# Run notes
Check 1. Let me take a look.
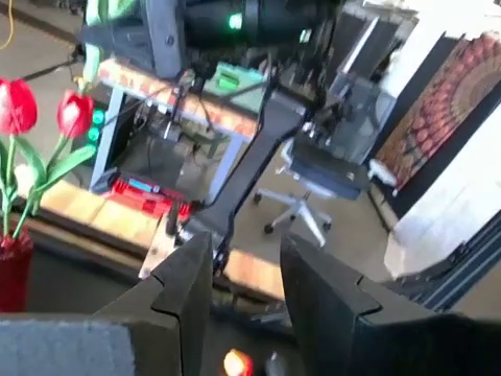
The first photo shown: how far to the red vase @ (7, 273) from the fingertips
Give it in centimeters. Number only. 41.9
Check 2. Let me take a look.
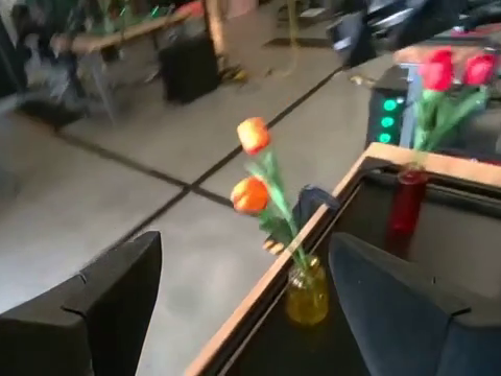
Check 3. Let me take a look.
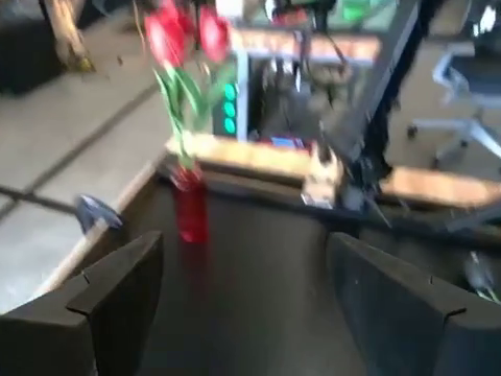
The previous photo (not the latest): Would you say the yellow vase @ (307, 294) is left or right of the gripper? right
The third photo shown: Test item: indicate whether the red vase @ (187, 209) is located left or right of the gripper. left
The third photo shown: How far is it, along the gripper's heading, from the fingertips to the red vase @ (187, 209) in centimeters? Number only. 37.0
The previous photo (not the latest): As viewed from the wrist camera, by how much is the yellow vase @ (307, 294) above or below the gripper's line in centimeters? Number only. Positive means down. +26.4
